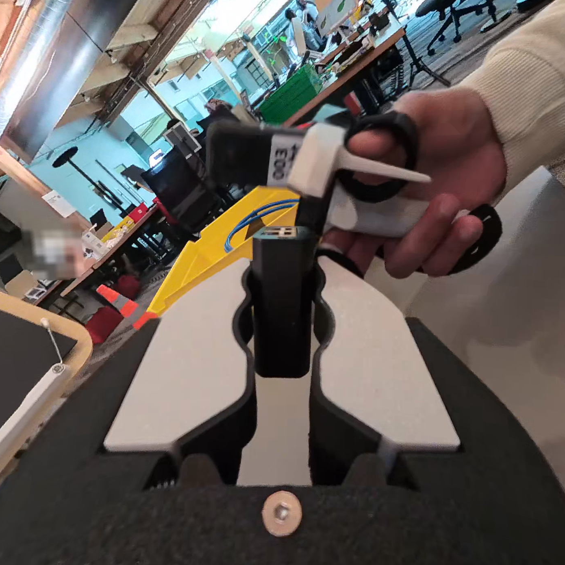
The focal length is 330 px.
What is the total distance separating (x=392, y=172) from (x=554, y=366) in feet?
0.492

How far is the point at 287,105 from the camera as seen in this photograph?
63.64 inches

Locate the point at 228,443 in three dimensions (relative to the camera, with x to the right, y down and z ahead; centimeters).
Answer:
(-1.2, 3.5, 7.1)

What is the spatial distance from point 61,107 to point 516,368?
233.48 inches

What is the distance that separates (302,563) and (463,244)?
18.4cm

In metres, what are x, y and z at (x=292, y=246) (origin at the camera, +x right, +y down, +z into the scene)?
(0.003, -0.012, 0.106)

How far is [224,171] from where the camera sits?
9.81 inches

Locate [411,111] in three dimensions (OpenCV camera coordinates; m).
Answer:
(0.073, -0.096, 0.184)

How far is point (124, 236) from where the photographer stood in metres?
2.795

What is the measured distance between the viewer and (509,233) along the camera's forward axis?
273 mm

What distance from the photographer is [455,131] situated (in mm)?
199

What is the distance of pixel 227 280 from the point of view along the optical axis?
0.110 m

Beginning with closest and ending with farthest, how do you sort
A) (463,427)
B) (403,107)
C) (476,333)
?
1. (463,427)
2. (403,107)
3. (476,333)

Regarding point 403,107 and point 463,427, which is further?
point 403,107

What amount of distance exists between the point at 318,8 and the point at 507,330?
2.739 metres

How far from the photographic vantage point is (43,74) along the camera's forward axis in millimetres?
4323

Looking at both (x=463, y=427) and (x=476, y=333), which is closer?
(x=463, y=427)

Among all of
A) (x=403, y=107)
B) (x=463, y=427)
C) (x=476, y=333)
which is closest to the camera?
(x=463, y=427)

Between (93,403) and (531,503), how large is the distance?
84 mm

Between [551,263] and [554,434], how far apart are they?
0.409 ft

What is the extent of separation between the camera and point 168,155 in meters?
2.858

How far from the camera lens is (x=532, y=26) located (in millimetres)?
208
